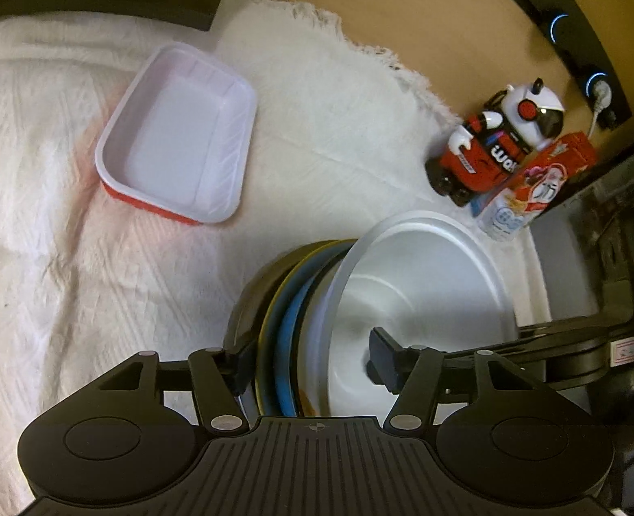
What's the distance from my viewpoint to the surface at (375,14)? (Unit: cm) 29.3 cm
Between the surface at (526,324) and the surface at (375,14), what's the distance? (Unit: cm) 52.5 cm
what is distance of the surface at (526,324) to the camera
(Unit: cm) 42.2 cm
Verify: the surface at (203,333) has smaller depth from the camera than the surface at (495,233). (Y/N) Y
Looking at this photo, what's the depth of the surface at (481,100)? (Unit: cm) 38.6 cm
